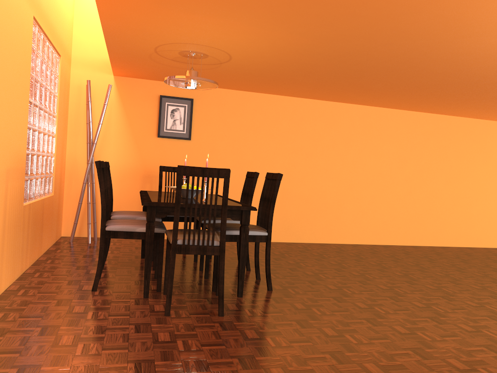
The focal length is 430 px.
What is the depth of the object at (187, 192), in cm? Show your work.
Opposite edges: (165, 190), (205, 192)
True size ≈ 28.9 cm
Size in pixels = sqrt((205 - 165)^2 + (192 - 190)^2) = 40 px
Distance from the camera = focal length * true size / size in pixels = 430 * 28.9 / 40 = 310.7 cm
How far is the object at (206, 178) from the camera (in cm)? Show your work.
Opposite edges: (207, 154), (204, 202)
True size ≈ 32.2 cm
Size in pixels = sqrt((207 - 204)^2 + (202 - 154)^2) = 48 px
Distance from the camera = focal length * true size / size in pixels = 430 * 32.2 / 48 = 288.5 cm
